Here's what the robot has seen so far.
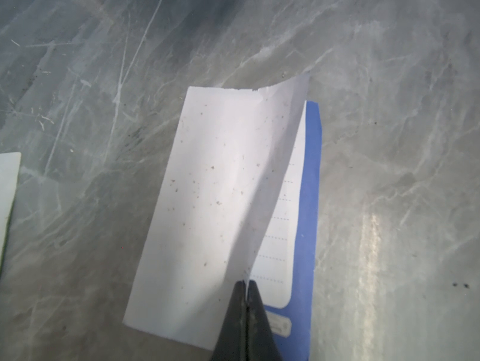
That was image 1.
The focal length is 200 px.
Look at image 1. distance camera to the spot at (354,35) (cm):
13.1
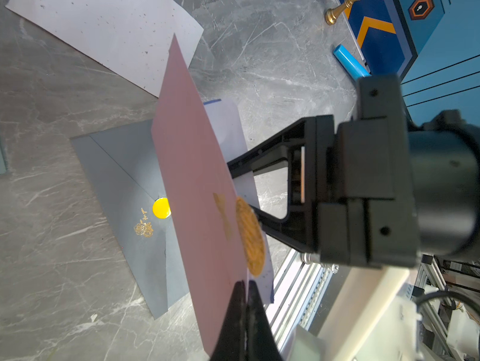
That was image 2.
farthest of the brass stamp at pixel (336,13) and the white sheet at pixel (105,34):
brass stamp
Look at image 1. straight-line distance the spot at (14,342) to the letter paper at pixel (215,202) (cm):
11.8
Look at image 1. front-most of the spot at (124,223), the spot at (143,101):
spot at (124,223)
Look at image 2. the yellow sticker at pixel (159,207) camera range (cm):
26.5
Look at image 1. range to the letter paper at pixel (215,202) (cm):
11.2
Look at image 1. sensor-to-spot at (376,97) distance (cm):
11.7
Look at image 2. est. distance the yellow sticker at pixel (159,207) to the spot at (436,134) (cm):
26.7
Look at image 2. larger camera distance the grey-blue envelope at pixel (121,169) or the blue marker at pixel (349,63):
blue marker
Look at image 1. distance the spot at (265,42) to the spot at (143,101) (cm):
9.1
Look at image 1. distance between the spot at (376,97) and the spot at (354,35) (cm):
4.6
